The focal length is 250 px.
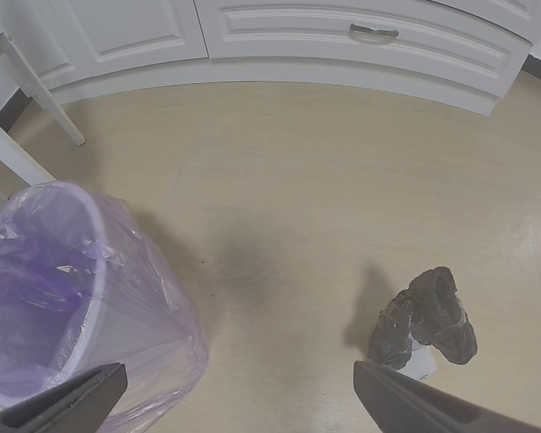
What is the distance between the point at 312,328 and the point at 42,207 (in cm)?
39.7

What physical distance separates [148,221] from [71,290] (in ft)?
0.758

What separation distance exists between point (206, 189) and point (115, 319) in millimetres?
361

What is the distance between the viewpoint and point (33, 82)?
1.274 feet

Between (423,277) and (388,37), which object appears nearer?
(423,277)

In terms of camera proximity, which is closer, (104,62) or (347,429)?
(347,429)

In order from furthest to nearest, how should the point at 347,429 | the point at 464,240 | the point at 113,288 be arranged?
1. the point at 464,240
2. the point at 347,429
3. the point at 113,288

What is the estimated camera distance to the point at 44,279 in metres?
0.229

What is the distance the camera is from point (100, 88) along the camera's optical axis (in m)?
0.684

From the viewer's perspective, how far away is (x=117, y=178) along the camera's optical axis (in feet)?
1.702

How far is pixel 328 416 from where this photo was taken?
0.950 ft

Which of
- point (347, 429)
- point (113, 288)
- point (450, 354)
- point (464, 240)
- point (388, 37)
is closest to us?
point (113, 288)

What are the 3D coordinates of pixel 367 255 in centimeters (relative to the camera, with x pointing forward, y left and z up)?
(41.1, -16.7, -6.3)

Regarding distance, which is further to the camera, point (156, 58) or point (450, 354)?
point (156, 58)

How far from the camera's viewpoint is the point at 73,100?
0.717m

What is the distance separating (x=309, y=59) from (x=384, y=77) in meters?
0.198

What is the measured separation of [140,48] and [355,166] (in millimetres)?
640

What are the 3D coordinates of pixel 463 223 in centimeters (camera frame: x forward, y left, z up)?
(43.5, -38.6, -0.4)

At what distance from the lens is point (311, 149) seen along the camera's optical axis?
529 millimetres

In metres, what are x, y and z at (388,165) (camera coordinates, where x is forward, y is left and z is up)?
(0.503, -0.248, 0.109)

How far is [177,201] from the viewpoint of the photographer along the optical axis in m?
0.477

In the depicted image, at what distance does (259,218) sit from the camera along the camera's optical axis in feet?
1.480

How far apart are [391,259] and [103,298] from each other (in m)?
0.419
